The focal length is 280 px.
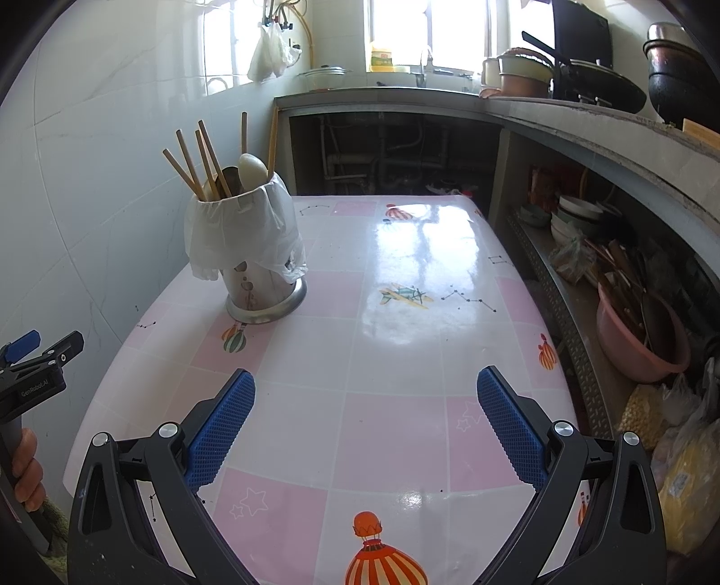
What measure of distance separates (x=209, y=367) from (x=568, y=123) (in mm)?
680

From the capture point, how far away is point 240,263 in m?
0.283

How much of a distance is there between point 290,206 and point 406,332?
19.5cm

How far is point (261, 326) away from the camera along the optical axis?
330mm

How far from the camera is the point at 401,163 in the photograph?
1.411m

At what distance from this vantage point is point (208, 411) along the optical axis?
74mm

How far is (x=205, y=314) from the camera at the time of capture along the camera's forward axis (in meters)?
0.345

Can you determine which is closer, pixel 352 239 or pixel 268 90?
pixel 352 239

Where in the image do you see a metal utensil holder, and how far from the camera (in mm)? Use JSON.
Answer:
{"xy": [258, 288], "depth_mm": 313}

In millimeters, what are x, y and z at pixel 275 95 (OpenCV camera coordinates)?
(-426, -930, 978)

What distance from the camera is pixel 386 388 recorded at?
10.31 inches

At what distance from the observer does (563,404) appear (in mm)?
223

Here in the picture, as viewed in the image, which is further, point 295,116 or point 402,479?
point 295,116

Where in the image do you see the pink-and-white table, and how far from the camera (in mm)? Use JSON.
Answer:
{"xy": [396, 351], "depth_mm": 296}

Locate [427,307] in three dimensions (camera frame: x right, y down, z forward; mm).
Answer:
(76, 14, 348)

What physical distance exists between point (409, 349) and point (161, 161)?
30.05 inches

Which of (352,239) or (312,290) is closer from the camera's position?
(312,290)

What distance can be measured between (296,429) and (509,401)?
20.6 centimetres

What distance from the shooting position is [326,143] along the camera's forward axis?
5.040 ft

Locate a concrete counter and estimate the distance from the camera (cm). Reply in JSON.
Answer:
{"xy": [562, 112], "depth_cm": 33.5}
